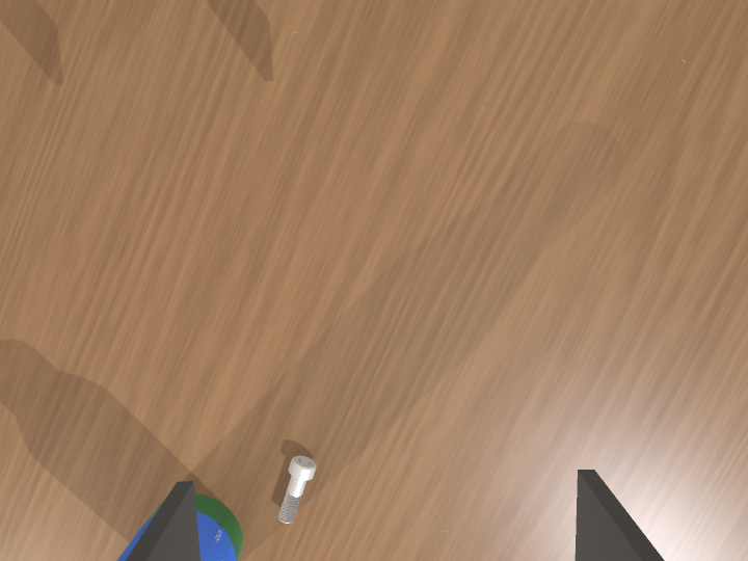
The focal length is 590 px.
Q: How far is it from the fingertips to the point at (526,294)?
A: 17.2cm
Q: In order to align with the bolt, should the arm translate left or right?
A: left
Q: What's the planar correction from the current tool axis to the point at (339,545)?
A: left by 2.0cm; down by 10.9cm
